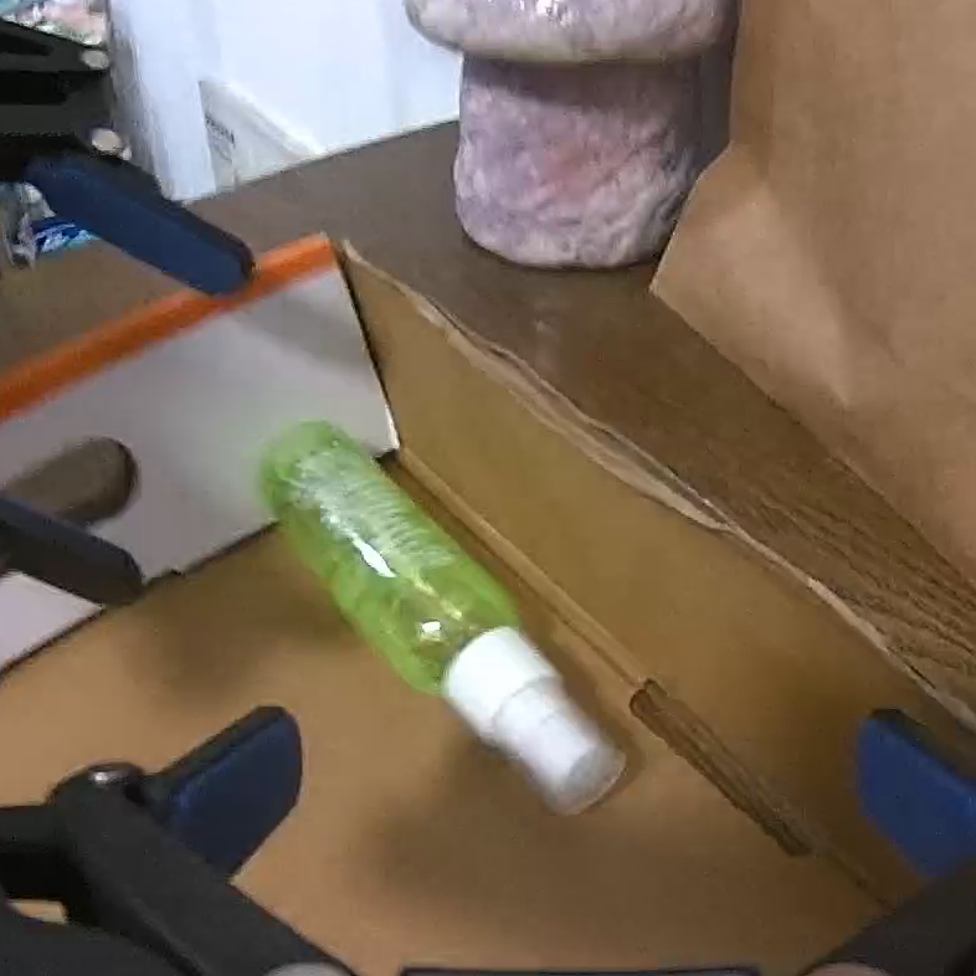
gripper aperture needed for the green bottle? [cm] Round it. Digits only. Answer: 3
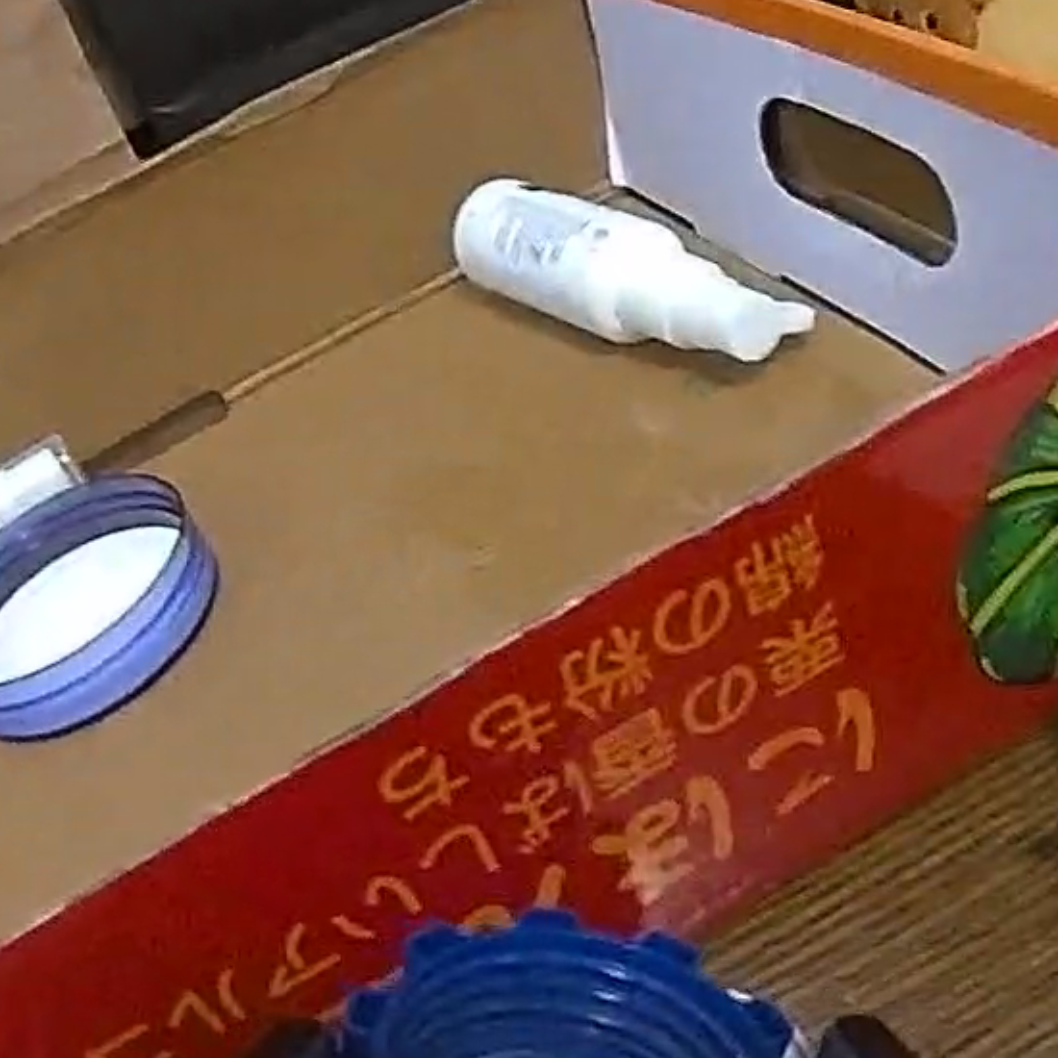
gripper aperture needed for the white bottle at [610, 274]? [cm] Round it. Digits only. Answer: 3
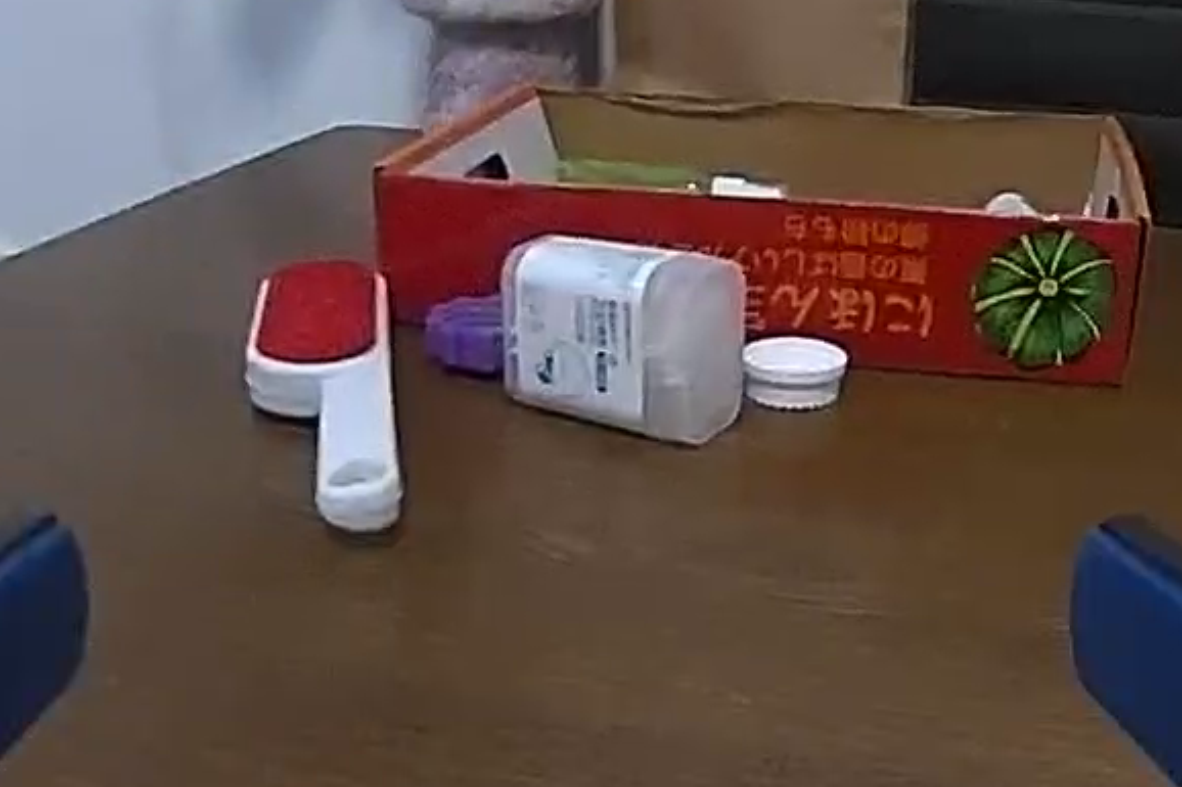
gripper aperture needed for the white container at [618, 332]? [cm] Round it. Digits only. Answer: 9
